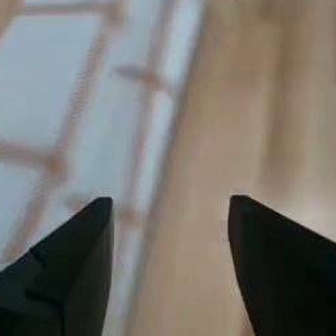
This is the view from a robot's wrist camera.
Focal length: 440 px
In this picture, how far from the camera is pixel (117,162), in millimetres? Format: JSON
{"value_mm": 206}

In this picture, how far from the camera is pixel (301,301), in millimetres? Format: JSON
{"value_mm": 74}

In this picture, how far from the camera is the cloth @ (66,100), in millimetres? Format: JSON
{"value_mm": 183}

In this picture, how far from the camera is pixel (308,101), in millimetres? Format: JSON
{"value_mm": 350}

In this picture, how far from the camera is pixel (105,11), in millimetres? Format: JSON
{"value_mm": 209}

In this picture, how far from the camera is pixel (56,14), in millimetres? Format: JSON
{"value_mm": 192}

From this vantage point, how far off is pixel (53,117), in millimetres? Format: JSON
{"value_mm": 177}

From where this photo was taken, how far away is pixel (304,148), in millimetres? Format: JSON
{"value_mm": 329}

